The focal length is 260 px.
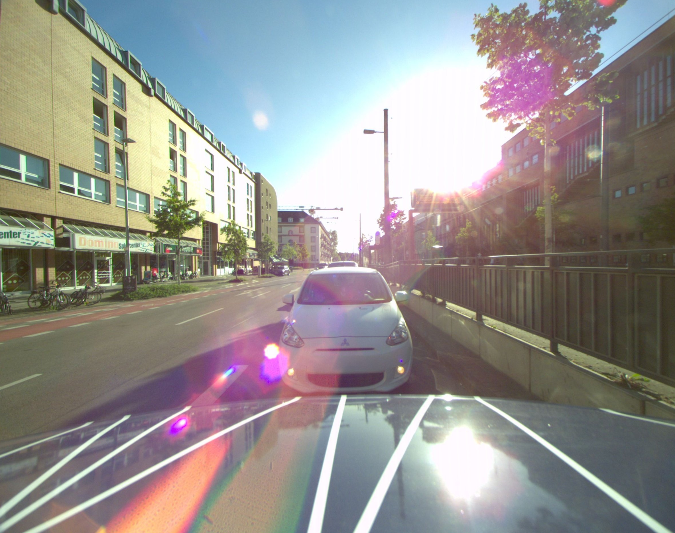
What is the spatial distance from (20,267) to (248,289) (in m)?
12.2

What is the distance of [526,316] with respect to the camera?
9.11ft

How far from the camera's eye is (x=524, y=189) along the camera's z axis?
40.0 metres

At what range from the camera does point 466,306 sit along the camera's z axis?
426 cm

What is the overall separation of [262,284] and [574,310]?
23736 millimetres

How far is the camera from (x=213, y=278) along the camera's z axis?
105 ft

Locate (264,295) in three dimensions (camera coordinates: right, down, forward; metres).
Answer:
(-4.10, 1.65, 14.87)

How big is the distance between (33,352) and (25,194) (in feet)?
48.4

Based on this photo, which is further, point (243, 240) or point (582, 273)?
point (243, 240)

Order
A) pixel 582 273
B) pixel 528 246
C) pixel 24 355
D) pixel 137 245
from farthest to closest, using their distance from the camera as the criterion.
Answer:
pixel 528 246 > pixel 137 245 > pixel 24 355 > pixel 582 273

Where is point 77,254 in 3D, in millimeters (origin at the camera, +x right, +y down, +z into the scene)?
(-17813, -804, 18344)

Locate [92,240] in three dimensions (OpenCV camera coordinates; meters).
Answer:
(-16.33, -1.75, 17.78)

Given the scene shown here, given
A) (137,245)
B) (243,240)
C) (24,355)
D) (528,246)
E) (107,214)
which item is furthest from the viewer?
(528,246)

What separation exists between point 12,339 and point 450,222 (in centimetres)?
7166

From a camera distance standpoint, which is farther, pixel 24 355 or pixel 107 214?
pixel 107 214

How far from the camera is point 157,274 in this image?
25344 millimetres

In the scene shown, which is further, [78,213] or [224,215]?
[224,215]

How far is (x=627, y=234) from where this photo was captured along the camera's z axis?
2412 cm

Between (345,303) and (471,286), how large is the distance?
6.78 ft

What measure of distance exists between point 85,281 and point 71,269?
131 centimetres

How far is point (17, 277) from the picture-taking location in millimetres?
15010

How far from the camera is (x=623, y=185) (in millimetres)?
24328

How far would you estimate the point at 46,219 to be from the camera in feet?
51.7
